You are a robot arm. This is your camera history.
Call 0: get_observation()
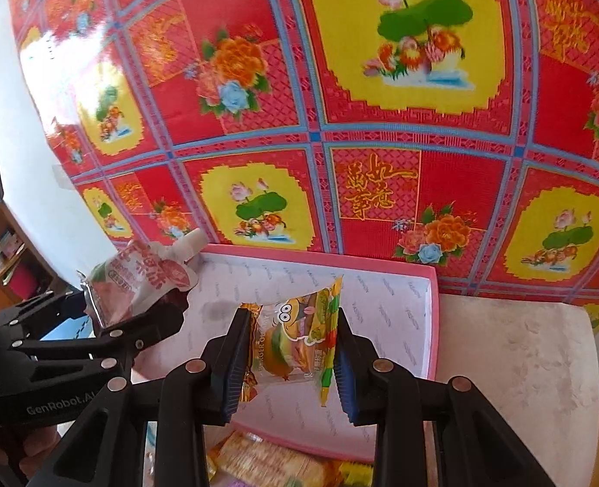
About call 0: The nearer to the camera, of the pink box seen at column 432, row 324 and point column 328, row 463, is point column 328, row 463.
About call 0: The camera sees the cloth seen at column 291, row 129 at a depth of 0.180 m.
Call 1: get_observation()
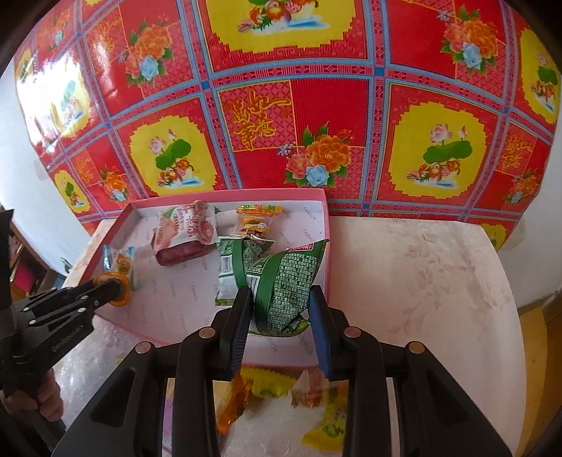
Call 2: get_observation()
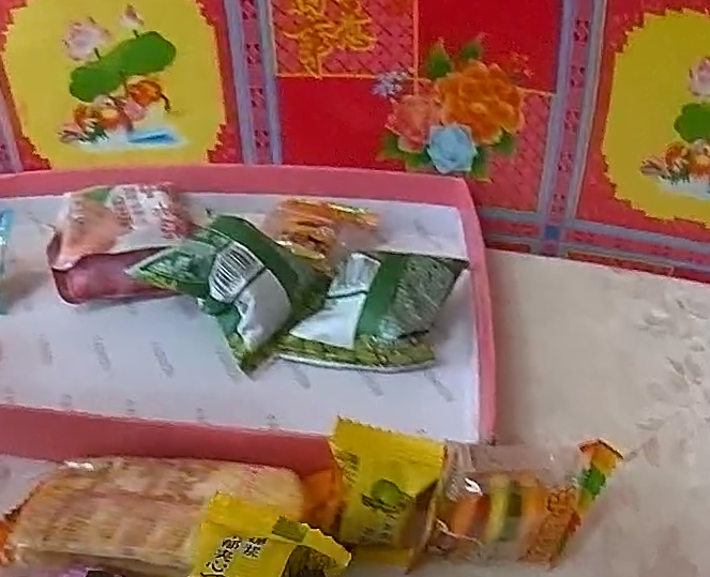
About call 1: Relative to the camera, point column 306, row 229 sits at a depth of 0.222 m.
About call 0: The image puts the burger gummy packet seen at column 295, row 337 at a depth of 0.097 m.
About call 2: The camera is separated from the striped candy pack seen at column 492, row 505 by 0.165 m.
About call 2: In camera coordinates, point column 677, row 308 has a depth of 0.295 m.
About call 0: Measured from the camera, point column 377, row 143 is 0.168 m away.
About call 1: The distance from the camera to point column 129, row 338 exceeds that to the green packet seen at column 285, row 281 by 0.046 m.
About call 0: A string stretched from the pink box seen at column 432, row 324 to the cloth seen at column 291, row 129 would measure 0.191 m.
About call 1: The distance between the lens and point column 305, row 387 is 0.098 m.
